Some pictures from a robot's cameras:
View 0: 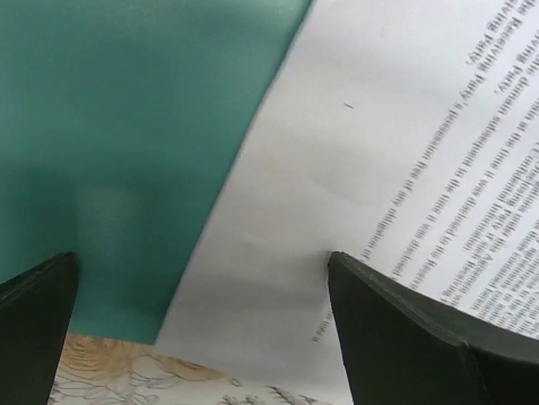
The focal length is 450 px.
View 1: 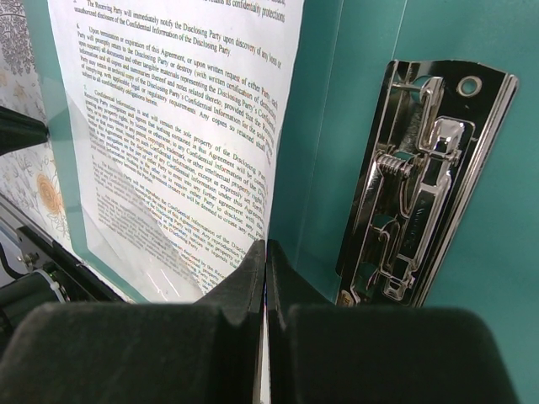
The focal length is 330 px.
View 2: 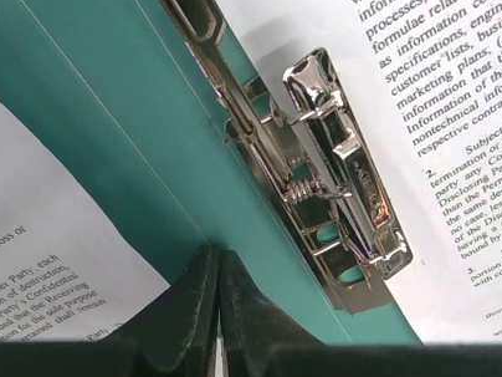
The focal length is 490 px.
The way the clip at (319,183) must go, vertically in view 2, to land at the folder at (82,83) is up.
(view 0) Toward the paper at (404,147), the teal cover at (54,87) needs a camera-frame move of 10.6 cm right, 1.7 cm down and 0.6 cm forward.
